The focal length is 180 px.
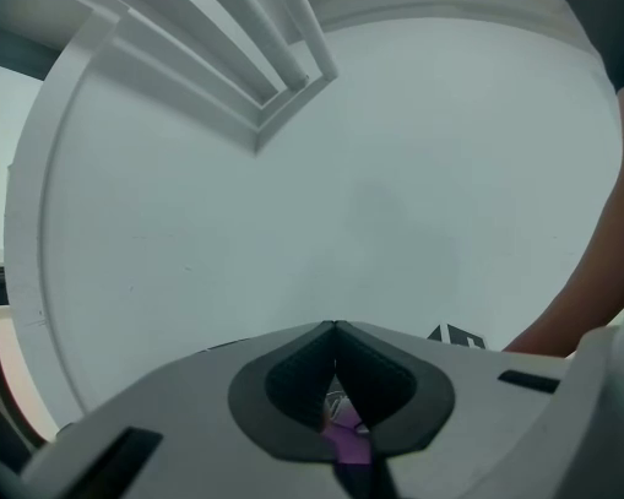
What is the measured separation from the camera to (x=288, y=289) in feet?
3.21

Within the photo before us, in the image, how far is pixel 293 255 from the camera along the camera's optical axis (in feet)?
3.11

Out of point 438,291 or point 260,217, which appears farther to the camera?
point 260,217

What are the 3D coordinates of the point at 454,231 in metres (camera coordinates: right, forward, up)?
(0.586, 0.633, 0.068)

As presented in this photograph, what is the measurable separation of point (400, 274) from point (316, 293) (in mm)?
409

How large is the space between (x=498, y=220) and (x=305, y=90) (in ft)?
3.92

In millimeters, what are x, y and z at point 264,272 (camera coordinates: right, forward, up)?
(-268, 1035, -132)

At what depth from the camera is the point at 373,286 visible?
794 millimetres

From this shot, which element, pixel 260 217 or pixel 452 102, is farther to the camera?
pixel 260 217

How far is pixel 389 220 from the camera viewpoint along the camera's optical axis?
0.74 m

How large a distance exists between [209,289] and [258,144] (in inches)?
33.71

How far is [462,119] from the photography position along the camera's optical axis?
54.4cm

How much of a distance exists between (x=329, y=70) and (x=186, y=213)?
1002 millimetres

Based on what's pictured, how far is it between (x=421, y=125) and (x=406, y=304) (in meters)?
0.81

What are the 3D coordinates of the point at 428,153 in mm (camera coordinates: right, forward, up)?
(496, 640, 411)

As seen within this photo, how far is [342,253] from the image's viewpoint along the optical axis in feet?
2.76

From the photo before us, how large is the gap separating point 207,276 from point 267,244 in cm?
34.6

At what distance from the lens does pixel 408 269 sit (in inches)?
28.52

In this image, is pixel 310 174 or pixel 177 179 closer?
pixel 177 179

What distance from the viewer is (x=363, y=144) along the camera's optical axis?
2.474 ft

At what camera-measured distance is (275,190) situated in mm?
966
